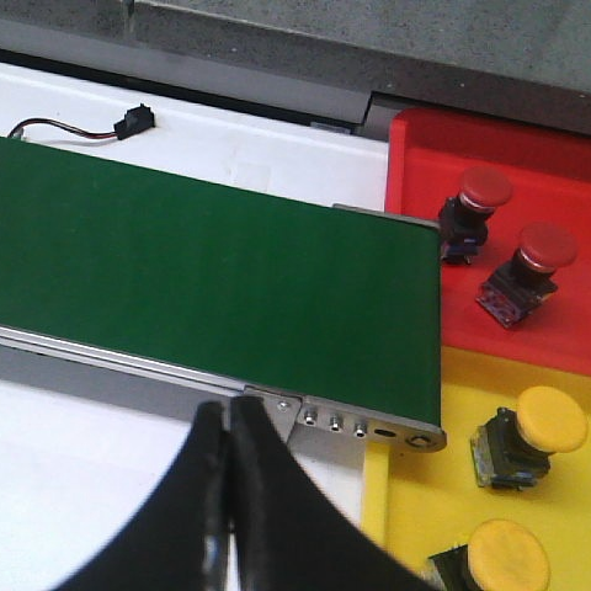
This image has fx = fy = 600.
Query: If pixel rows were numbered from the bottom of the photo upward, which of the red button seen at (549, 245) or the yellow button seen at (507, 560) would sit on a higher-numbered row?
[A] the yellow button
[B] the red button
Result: B
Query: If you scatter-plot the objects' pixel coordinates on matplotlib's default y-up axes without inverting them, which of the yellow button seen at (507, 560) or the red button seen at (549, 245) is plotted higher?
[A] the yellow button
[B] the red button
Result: A
